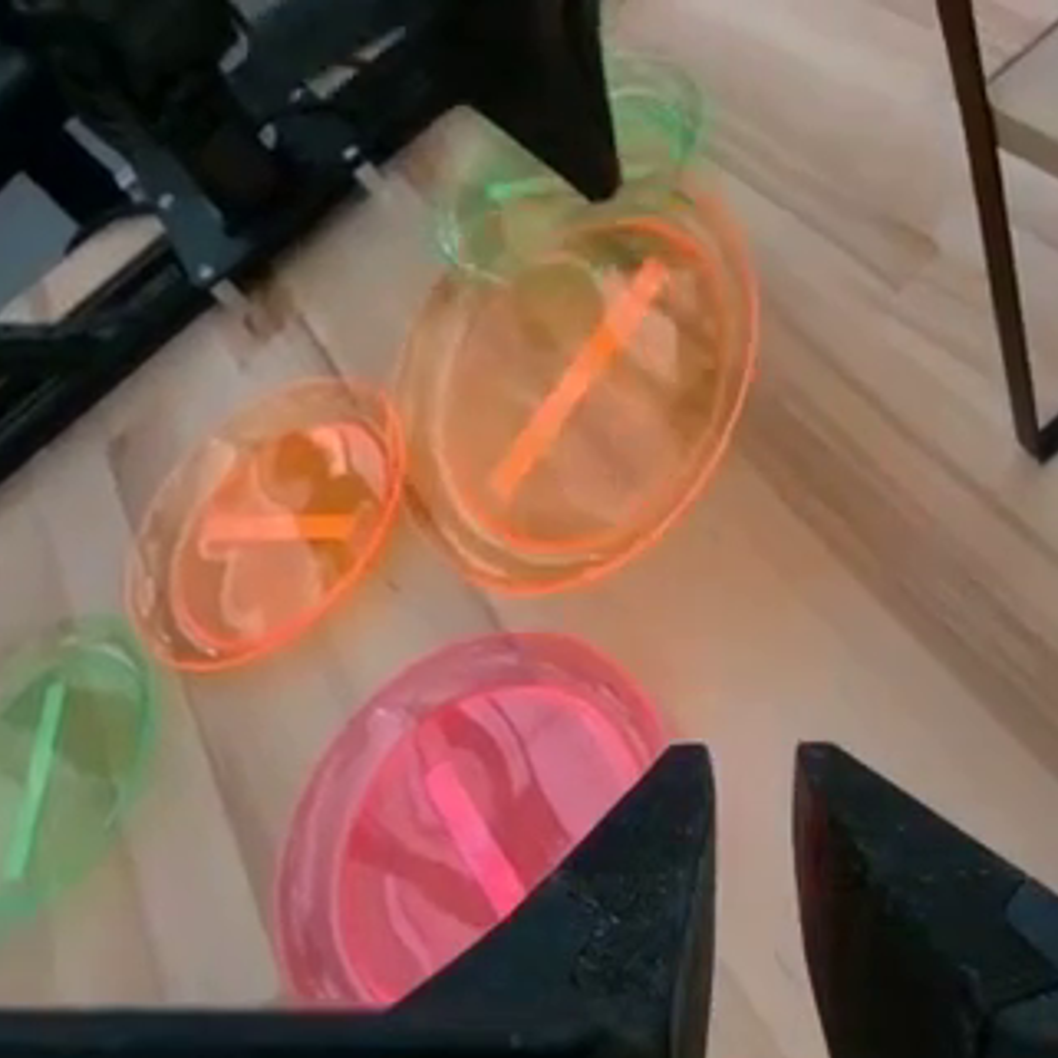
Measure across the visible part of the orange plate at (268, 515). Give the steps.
True span ~ 15.9 cm
Opposite edges: (149, 642), (386, 404)
Apparent span = sqrt((386 - 149)**2 + (642 - 404)**2) = 336 px
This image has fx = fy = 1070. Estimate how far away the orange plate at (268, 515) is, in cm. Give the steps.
Distance from the camera = focal length * true span / apparent span = 1070 * 15.9 / 336 = 50.6 cm
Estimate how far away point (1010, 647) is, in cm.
33.5
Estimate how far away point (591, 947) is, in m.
0.06
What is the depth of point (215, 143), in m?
0.59
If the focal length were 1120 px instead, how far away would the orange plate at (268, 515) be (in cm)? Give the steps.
Distance from the camera = focal length * true span / apparent span = 1120 * 15.9 / 336 = 53.0 cm
